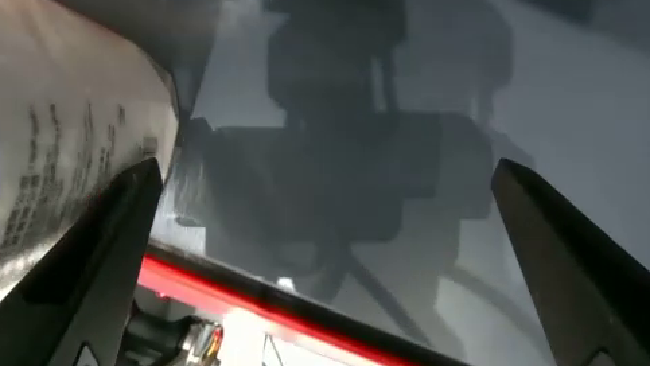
1. depth of the spot at pixel x=283, y=269
Roughly is fine. Reply in plain English.
The distance between the lens and the spot at pixel x=283, y=269 is 173 mm.
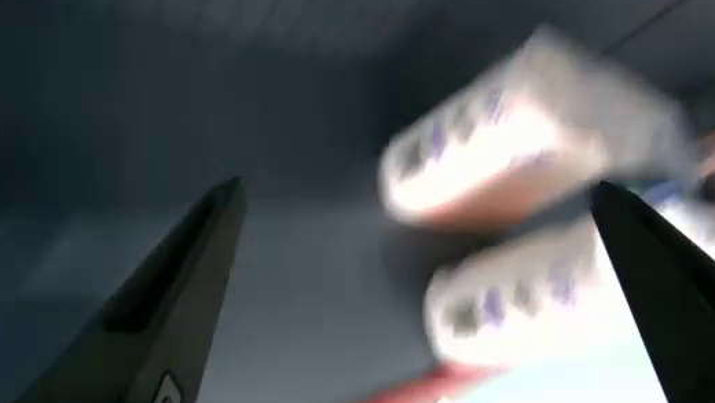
2. depth of the spot at pixel x=415, y=179
Roughly is fine. Reply in plain English.
The distance between the lens and the spot at pixel x=415, y=179 is 357 mm.
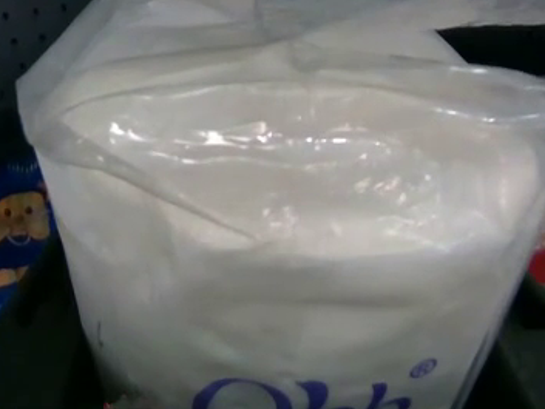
3. depth of the spot at pixel x=6, y=23
Roughly is fine. Reply in plain English.
The distance between the lens and the spot at pixel x=6, y=23 is 410 mm.
